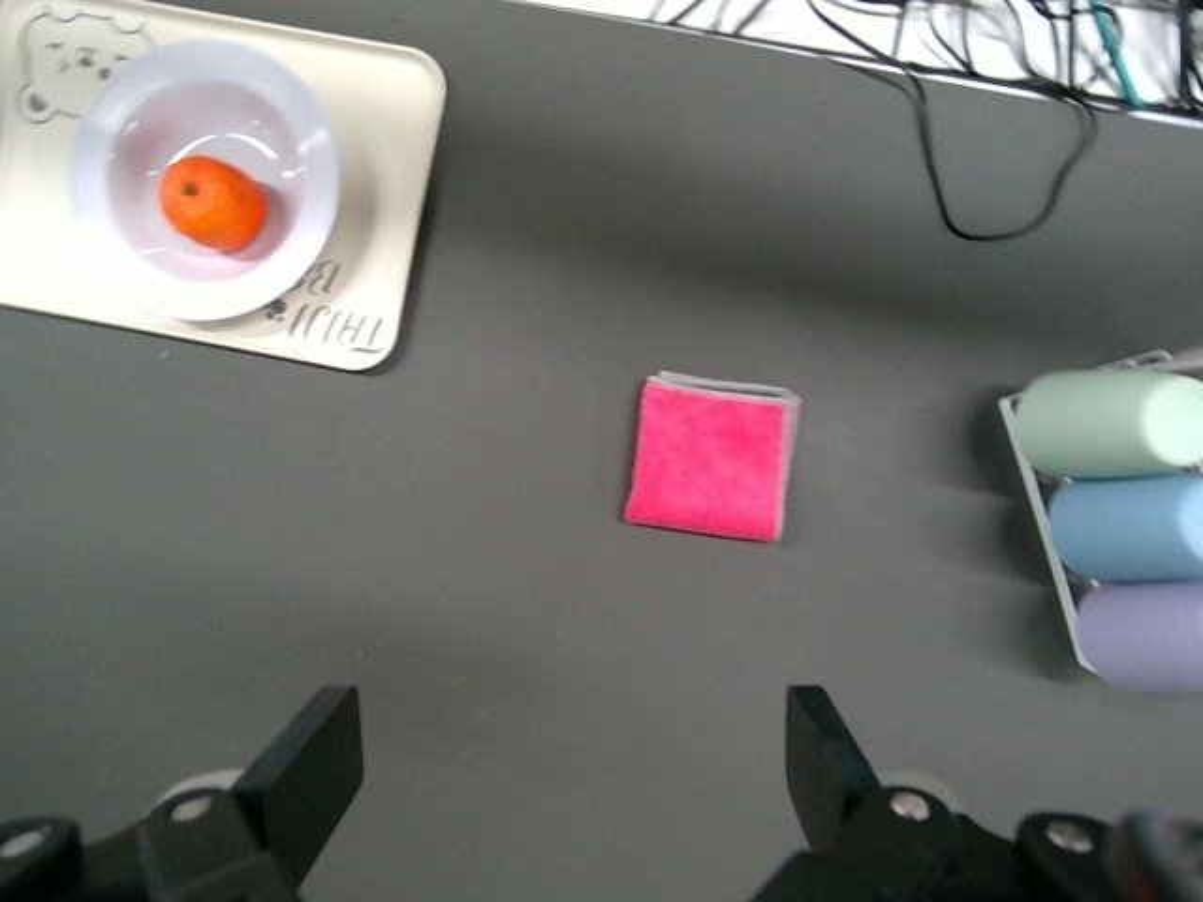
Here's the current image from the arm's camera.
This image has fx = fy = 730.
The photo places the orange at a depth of 544 millimeters.
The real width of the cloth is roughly 123 millimeters.
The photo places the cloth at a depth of 566 millimeters.
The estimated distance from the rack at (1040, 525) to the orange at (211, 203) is 675 millimeters.
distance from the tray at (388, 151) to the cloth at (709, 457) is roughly 361 millimeters
